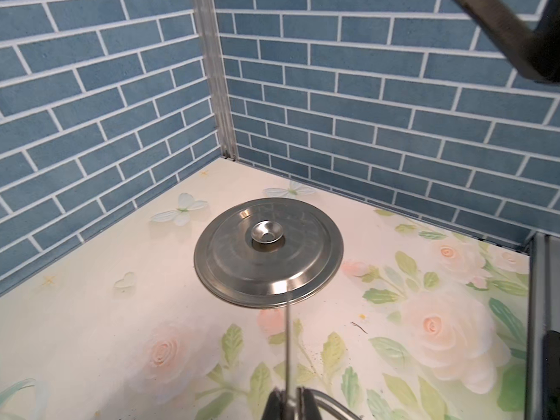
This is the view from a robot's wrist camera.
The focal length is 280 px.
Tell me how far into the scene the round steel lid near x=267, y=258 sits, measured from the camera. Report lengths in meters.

0.466

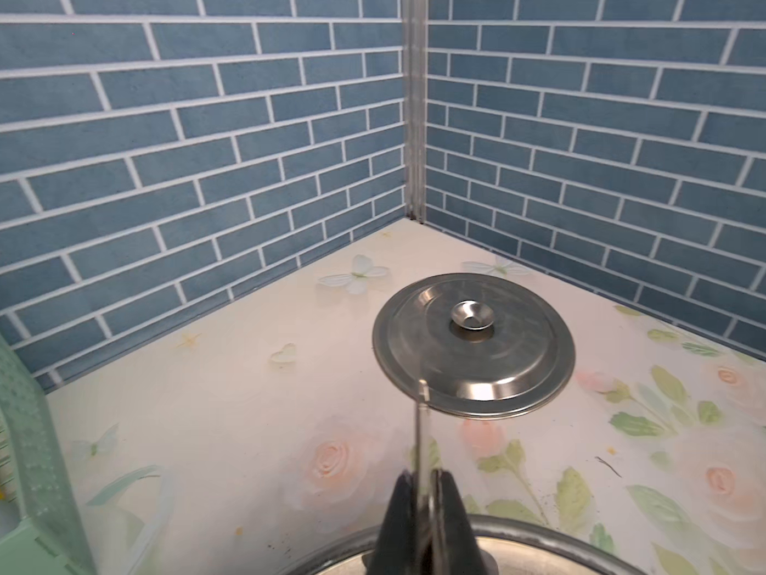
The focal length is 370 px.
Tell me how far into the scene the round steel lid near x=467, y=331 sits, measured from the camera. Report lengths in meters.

0.469

